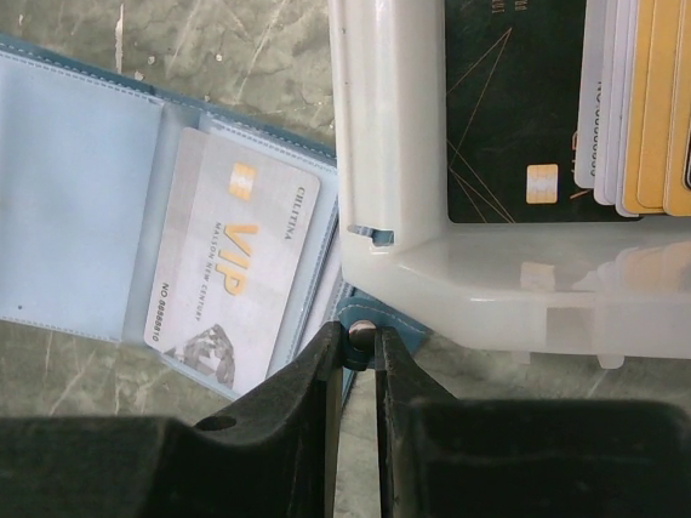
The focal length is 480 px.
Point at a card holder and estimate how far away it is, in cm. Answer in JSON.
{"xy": [81, 138], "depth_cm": 15.8}
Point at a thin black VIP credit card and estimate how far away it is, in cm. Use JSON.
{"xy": [514, 41], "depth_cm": 13.2}
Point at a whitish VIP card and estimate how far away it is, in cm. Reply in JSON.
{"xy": [240, 209], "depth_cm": 15.8}
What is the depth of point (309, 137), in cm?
16.1
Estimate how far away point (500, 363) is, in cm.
16.0
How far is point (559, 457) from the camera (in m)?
0.031
